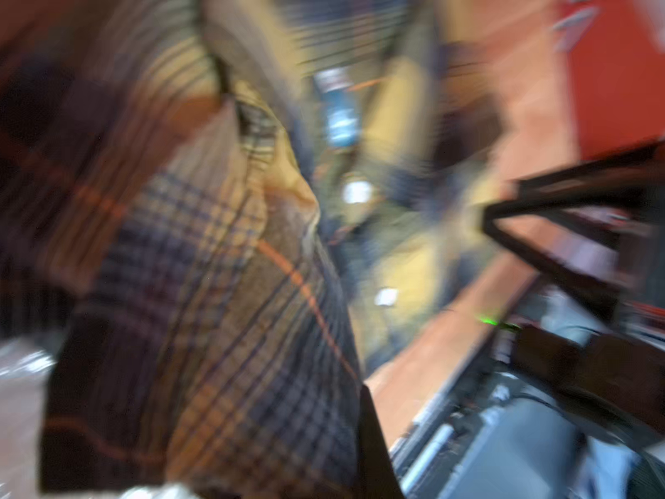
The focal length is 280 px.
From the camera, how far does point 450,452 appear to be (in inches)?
13.79

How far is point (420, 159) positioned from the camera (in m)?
0.233

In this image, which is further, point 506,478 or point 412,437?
point 506,478

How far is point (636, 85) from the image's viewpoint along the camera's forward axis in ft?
1.133

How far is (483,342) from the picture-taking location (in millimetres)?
355

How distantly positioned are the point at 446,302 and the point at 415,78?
21.0 cm

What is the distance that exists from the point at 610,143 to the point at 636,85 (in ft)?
0.253

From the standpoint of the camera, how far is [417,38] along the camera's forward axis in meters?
0.213

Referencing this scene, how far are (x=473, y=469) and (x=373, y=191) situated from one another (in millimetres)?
400

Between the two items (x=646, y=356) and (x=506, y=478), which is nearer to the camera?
(x=646, y=356)

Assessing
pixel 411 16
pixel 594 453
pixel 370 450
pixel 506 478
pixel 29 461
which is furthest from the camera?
pixel 594 453

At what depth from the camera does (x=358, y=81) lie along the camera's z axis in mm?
194

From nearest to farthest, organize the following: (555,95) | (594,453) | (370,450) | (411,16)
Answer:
(370,450) < (411,16) < (555,95) < (594,453)

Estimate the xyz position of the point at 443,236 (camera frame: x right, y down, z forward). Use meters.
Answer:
(0.113, -0.012, 0.280)

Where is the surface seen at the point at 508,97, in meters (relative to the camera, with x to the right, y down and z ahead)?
(0.209, -0.169, 0.319)

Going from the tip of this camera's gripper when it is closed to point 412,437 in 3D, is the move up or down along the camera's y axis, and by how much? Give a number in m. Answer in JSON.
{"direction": "down", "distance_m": 0.145}

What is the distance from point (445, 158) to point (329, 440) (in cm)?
24.2

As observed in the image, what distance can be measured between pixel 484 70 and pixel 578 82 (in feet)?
0.741

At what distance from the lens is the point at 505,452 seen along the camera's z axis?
1.393 feet

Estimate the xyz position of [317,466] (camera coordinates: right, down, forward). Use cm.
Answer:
(-0.3, 4.6, 6.4)

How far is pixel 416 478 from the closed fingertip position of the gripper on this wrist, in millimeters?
313

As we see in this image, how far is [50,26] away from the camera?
120 mm

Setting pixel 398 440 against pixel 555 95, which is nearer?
pixel 398 440

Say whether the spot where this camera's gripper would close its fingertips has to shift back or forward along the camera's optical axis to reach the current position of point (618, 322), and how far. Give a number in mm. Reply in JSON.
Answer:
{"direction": "forward", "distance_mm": 35}

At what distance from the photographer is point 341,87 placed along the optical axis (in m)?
0.187

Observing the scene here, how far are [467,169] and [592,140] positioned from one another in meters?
0.310

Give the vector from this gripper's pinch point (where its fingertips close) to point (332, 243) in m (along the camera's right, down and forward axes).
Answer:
(-0.004, -0.053, 0.115)
